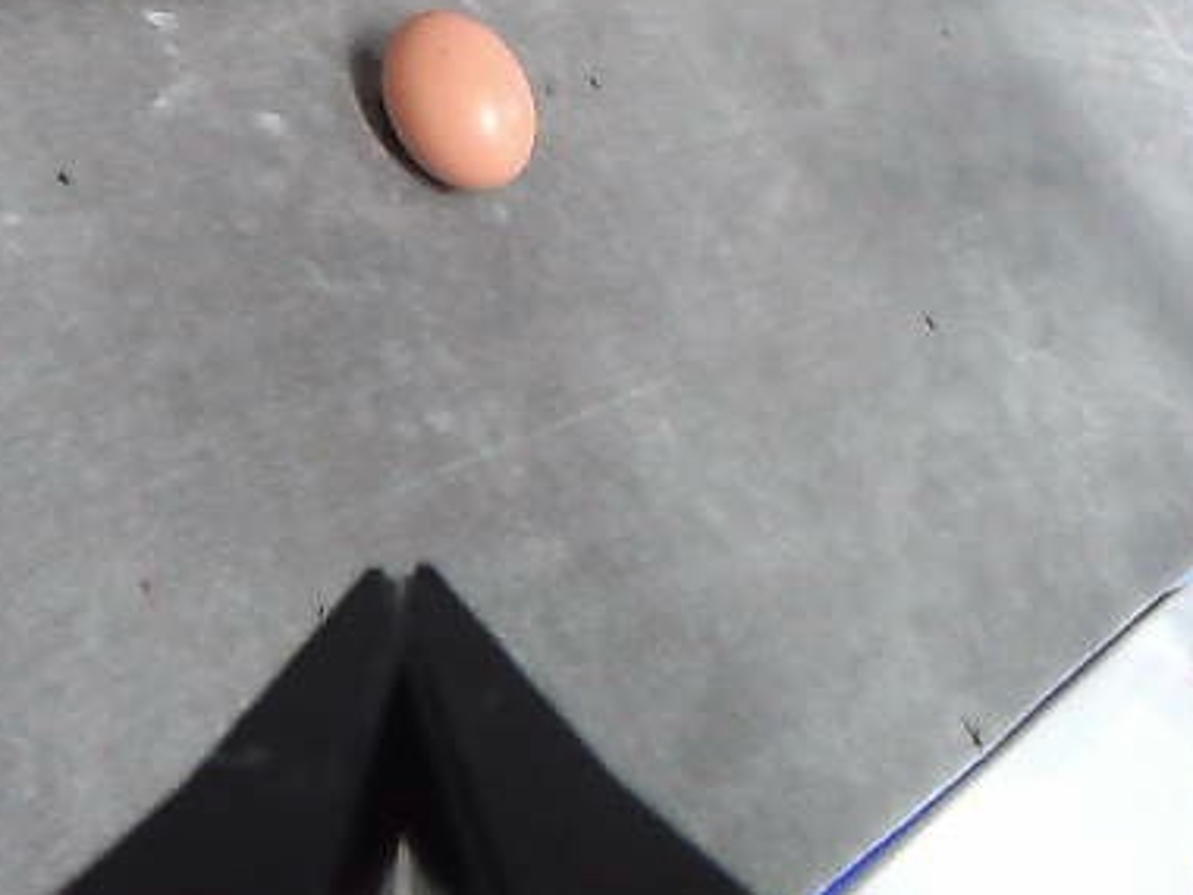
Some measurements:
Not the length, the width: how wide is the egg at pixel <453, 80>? Just about 4.4 centimeters.
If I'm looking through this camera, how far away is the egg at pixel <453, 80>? It's roughly 43.1 centimeters from the lens.
